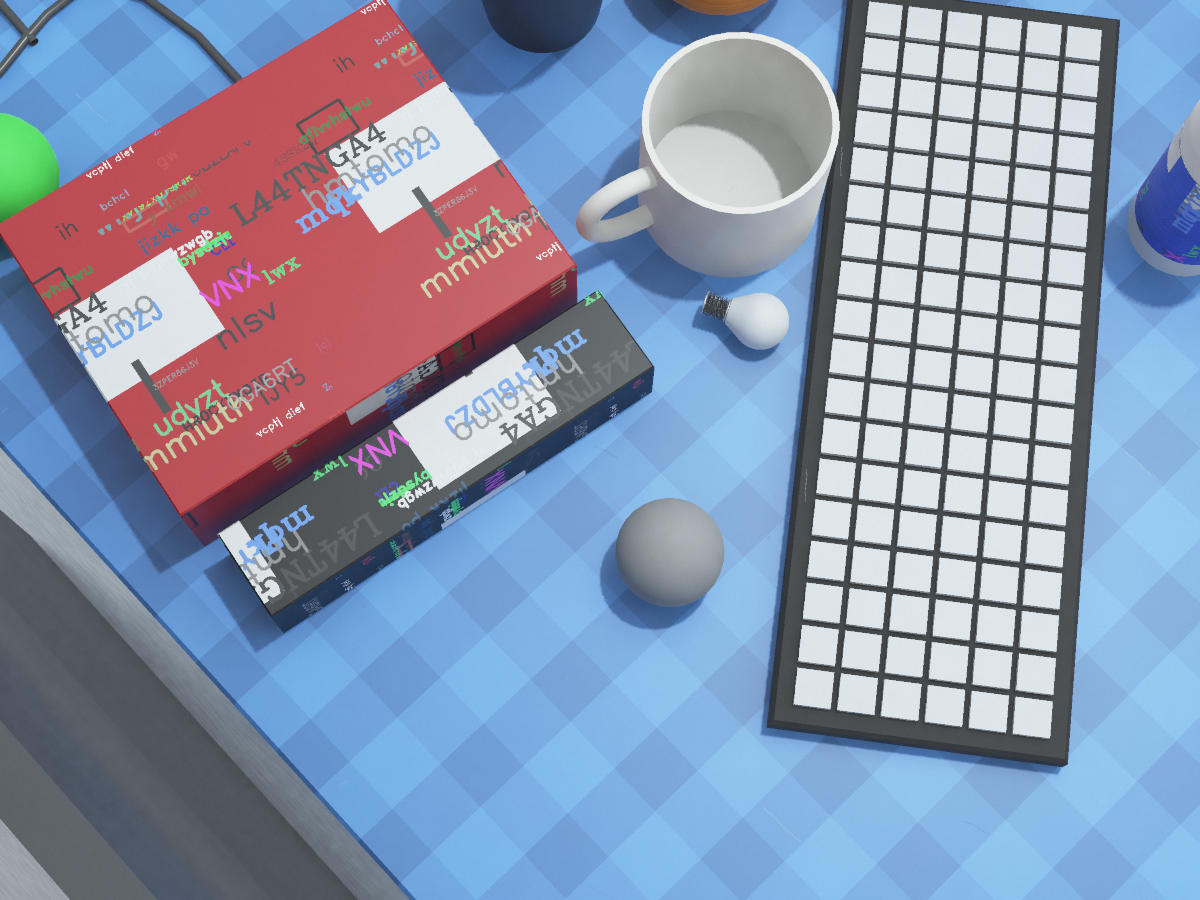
Input: What's the length of the vector from the mug near (727, 152) to the box near (291, 266)?
Output: About 8.6 in, straight-line.
Input: I'm wondering how far the spot at (722, 53) is from the bulb near (751, 318).
Output: Somewhere around 4.7 in.
Input: Give me the direct distance from the spot at (432, 54) to the ball near (669, 552).
Output: Estimated: 11.1 in.
Input: Tell me the distance between the spot at (908, 154) and the spot at (61, 562).
Output: The distance is about 41.8 in.
Input: How far would I have to move to get from the spot at (775, 191) to the spot at (95, 539) in a straight line?
Output: approx 13.8 in
